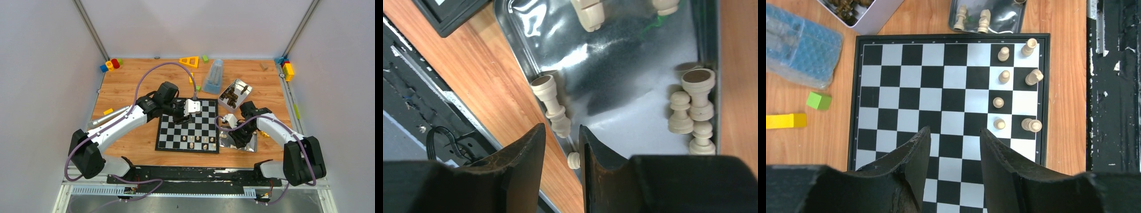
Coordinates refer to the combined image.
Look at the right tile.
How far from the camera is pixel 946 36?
0.303 m

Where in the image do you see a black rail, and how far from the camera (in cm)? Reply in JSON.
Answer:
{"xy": [1115, 89], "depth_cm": 28.4}

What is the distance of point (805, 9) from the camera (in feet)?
1.214

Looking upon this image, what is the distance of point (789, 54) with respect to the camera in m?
0.281

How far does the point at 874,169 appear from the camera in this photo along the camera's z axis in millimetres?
69

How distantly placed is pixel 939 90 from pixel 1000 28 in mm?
141

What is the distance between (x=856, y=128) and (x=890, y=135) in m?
0.065

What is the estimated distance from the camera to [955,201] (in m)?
0.292

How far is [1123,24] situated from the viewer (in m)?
0.287

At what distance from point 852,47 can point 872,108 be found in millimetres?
128

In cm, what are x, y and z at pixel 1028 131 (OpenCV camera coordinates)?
(10.4, 3.4, 28.1)

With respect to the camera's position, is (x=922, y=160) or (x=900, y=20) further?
(x=900, y=20)

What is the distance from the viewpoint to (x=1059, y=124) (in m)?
0.294

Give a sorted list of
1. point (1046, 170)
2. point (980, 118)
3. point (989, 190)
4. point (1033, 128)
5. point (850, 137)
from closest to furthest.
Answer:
point (1046, 170)
point (989, 190)
point (1033, 128)
point (980, 118)
point (850, 137)

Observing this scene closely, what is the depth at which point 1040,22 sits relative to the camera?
304 millimetres

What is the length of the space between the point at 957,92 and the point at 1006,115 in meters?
0.082

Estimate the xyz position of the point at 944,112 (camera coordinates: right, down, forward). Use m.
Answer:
(-0.020, 0.006, 0.299)

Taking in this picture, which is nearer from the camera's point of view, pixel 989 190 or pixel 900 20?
pixel 989 190
